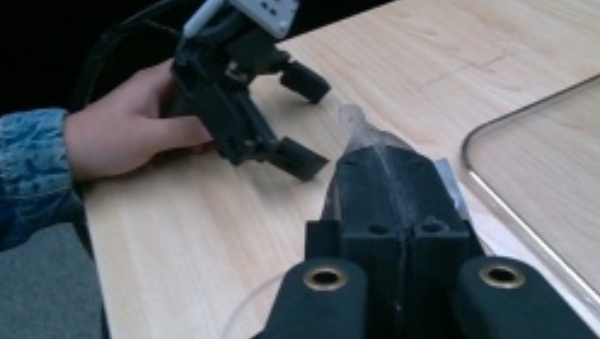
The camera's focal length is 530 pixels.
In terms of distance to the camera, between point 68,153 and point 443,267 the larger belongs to point 68,153.
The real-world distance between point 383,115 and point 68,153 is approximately 244 millimetres.
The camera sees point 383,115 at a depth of 435 millimetres.
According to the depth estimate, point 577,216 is 325 millimetres from the camera.
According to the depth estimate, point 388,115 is 434 millimetres from the camera.
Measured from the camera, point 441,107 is 428 millimetres away.
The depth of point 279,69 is 435 millimetres.
